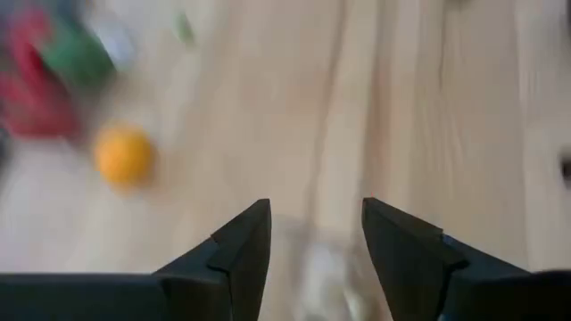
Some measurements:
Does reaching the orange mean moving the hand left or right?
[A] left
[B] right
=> [A] left
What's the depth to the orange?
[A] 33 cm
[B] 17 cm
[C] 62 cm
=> [A] 33 cm
